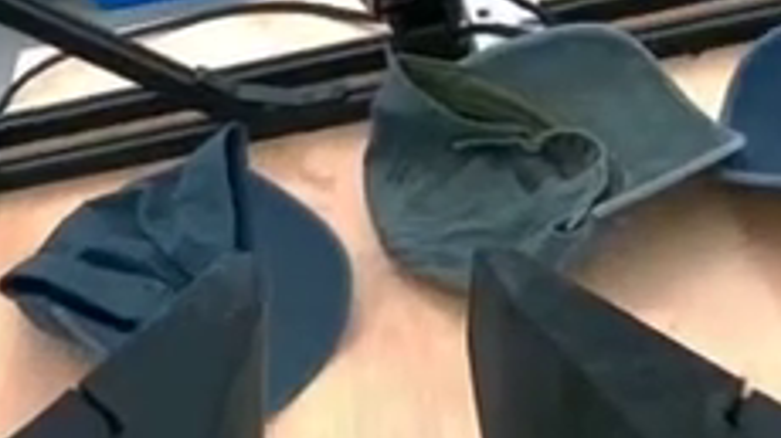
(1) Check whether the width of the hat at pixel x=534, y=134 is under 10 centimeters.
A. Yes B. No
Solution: B.
